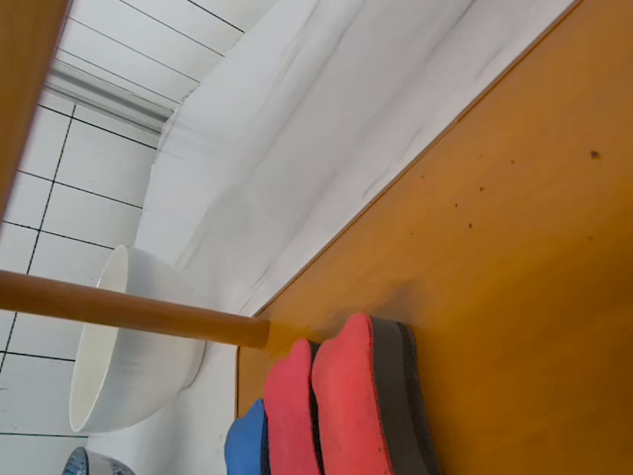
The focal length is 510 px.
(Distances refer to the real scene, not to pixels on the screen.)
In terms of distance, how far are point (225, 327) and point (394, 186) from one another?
0.118 m

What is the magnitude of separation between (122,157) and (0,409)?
316 mm

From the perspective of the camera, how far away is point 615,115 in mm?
132

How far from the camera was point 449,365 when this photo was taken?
16.4 centimetres

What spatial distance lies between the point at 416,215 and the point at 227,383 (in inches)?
7.50

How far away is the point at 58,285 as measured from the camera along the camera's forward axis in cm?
24.4

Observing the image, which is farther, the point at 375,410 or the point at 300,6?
the point at 300,6

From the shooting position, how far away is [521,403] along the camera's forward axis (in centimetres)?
13.4

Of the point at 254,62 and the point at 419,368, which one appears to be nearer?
the point at 419,368

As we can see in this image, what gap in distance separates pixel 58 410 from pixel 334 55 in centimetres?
55.2

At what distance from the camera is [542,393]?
129 mm

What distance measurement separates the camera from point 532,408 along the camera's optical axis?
13.1cm

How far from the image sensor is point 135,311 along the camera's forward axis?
0.257 metres

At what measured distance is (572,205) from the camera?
136mm

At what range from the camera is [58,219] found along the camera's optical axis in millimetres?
706

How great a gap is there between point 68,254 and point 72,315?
1.641 feet

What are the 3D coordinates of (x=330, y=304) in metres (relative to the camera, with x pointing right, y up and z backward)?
(0.008, -0.029, -0.239)

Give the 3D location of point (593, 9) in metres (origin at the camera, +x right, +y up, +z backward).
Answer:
(0.088, 0.067, -0.150)

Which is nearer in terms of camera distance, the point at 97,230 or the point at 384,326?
the point at 384,326

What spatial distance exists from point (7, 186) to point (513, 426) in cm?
12.6

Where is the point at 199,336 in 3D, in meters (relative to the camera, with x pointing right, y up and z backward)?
(-0.057, -0.048, -0.274)

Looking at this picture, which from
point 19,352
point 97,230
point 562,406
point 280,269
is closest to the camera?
point 562,406

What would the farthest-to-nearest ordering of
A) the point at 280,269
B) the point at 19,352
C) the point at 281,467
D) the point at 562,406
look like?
1. the point at 19,352
2. the point at 280,269
3. the point at 281,467
4. the point at 562,406
